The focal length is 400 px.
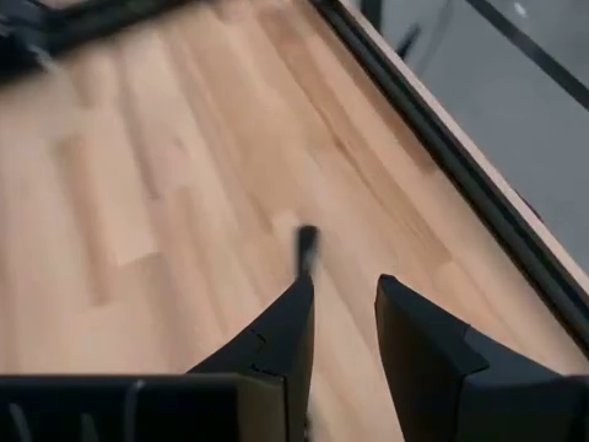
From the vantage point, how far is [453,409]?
0.203ft

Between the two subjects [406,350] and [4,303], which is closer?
[406,350]

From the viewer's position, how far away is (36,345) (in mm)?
328

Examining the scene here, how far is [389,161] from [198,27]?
0.971 ft

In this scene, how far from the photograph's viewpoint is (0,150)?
43.6cm

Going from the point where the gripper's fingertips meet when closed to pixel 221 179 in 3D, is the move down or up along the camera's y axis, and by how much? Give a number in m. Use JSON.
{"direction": "up", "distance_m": 0.057}

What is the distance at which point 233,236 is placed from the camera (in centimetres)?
34.7

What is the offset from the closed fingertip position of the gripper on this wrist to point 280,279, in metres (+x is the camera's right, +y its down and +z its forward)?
(-0.026, 0.028, 0.215)

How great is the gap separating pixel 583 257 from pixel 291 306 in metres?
1.313

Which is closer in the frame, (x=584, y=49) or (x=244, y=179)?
(x=244, y=179)

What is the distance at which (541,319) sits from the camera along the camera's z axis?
0.279m

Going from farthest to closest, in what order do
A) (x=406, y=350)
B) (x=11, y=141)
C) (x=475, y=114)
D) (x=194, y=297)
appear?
(x=475, y=114)
(x=11, y=141)
(x=194, y=297)
(x=406, y=350)

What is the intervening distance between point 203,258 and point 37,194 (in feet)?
0.633

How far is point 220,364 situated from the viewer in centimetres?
6.2

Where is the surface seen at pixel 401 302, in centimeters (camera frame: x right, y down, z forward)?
(2.4, 1.8, 8.7)

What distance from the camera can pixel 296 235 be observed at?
339mm

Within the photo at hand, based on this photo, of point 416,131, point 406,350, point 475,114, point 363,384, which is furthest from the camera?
point 475,114

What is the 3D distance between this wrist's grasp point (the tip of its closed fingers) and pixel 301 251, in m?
0.222

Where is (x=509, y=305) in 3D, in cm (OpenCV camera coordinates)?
(16.0, 6.2, 28.8)

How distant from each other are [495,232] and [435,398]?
0.281 metres

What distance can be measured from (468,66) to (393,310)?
164.7cm

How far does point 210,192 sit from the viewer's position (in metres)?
0.372

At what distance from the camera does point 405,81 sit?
1.255 ft

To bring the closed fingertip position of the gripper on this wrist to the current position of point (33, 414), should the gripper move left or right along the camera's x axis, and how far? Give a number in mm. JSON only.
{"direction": "left", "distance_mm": 39}

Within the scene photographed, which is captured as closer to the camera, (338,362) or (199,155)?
(338,362)

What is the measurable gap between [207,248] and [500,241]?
0.240 metres

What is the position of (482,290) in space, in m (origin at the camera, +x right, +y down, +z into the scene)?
(0.143, 0.053, 0.295)
